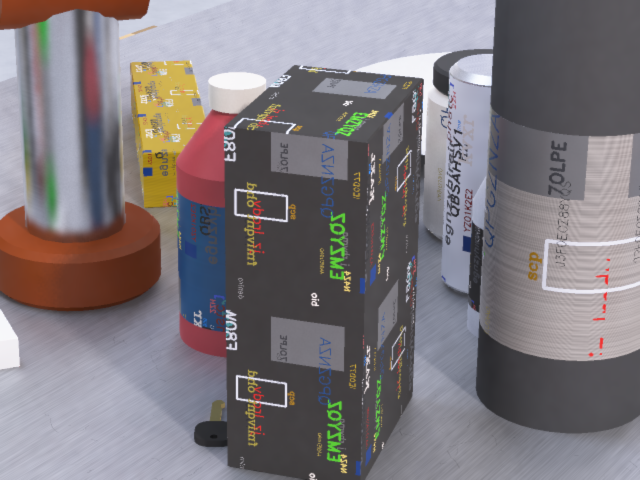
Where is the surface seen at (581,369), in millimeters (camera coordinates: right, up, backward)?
(127, -63, -842)

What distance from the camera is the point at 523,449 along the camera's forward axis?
840mm

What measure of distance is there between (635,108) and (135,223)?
33.6cm

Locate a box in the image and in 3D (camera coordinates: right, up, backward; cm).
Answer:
(163, 124), at (-10.5, 7.8, -116.6)

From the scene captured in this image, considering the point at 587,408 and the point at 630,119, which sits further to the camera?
the point at 587,408

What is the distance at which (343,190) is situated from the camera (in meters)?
0.750

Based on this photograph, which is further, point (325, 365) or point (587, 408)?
point (587, 408)

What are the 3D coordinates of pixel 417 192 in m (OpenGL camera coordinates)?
(0.047, 0.023, -0.841)

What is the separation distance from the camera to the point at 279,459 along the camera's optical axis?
31.93 inches

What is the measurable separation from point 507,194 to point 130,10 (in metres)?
0.249

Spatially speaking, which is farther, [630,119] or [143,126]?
[143,126]

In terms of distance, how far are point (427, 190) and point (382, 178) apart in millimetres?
310

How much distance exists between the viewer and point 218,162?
0.893 metres

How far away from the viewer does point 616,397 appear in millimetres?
854

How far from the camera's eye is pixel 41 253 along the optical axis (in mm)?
969

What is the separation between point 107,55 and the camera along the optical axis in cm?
95.5

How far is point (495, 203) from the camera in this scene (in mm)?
839

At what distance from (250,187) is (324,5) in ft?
2.836
